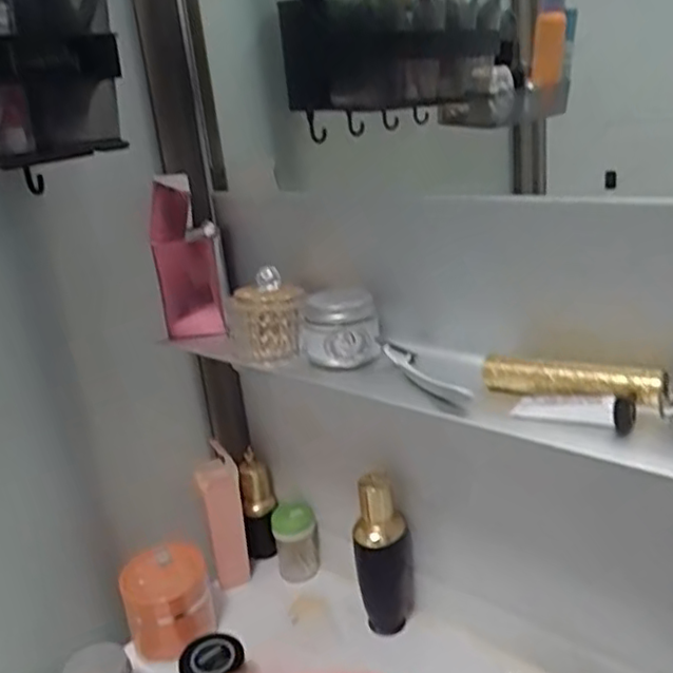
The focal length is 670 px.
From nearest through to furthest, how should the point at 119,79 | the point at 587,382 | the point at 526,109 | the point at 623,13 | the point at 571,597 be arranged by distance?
the point at 587,382
the point at 119,79
the point at 571,597
the point at 526,109
the point at 623,13

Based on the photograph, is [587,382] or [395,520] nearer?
[587,382]

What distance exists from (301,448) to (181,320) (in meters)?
0.202

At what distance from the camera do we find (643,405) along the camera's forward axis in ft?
1.378

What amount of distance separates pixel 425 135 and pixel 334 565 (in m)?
0.614

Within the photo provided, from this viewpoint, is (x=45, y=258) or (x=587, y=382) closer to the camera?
(x=587, y=382)

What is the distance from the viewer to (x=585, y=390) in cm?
43.8

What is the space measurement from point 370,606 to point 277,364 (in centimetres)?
28.0

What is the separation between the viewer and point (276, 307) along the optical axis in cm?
58.0

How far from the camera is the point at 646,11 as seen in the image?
143.8cm

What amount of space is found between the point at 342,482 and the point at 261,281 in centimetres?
28.8

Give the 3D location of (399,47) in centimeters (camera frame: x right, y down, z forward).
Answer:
(6.7, -31.0, 71.9)

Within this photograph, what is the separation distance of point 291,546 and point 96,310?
0.342m

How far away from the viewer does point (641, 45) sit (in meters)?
1.486

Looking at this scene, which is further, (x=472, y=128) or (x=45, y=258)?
(x=472, y=128)

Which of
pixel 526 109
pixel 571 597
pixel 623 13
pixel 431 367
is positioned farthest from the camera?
pixel 623 13

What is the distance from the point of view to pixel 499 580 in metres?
0.662

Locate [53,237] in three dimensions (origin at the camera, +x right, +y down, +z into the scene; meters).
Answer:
(-0.256, -0.089, 0.607)

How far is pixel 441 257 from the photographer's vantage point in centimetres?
52.4

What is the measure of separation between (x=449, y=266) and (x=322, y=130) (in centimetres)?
34.8

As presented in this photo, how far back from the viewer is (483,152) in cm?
108.8

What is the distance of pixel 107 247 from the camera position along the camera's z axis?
2.110 ft

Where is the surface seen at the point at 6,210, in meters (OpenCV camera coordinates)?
(-0.271, -0.104, 0.552)
